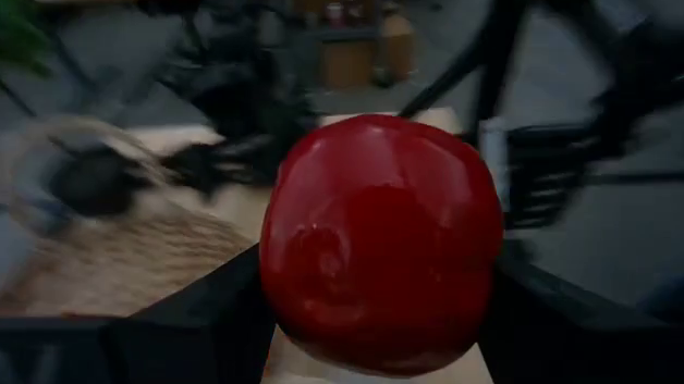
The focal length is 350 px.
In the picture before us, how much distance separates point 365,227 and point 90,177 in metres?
0.667

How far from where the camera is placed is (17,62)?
0.389m

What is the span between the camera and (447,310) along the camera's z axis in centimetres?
7.5

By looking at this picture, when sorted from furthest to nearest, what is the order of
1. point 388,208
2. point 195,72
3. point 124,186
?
point 124,186 > point 195,72 > point 388,208

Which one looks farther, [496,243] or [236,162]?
[236,162]

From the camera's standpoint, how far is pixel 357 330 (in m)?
0.074

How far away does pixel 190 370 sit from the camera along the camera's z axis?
5.1 centimetres

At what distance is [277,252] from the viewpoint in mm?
78

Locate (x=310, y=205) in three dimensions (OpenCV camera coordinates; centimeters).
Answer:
(-0.7, 0.3, 7.6)

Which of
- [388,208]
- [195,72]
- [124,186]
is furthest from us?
[124,186]

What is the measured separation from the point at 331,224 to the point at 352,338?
25 millimetres

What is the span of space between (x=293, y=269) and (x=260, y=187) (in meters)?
0.590

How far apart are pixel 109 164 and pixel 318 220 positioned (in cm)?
66.6

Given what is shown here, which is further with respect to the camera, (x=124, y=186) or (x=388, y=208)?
(x=124, y=186)

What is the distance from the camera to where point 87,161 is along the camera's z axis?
0.614 m

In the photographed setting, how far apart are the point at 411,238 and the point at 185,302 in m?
0.045

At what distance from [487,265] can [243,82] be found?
0.364 metres

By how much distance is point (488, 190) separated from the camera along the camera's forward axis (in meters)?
0.079

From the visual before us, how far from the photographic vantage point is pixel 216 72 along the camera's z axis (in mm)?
378

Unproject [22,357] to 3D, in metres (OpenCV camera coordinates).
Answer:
(-0.031, 0.016, 0.033)

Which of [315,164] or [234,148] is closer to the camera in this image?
[315,164]

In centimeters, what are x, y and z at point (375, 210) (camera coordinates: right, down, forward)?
(0.7, 0.4, 7.3)

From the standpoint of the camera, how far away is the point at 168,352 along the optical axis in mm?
46
